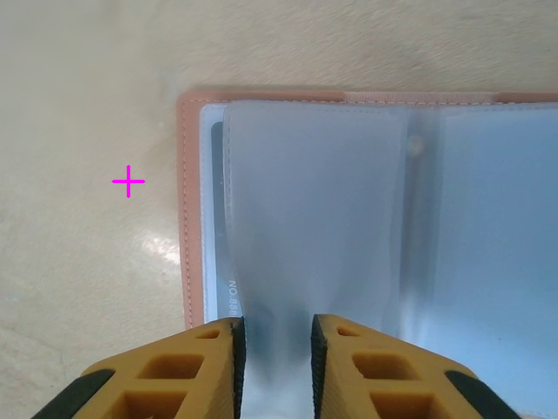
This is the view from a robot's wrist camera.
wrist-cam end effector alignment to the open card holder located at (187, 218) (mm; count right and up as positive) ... [-36, 8]
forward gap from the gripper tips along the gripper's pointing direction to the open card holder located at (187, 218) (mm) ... 48
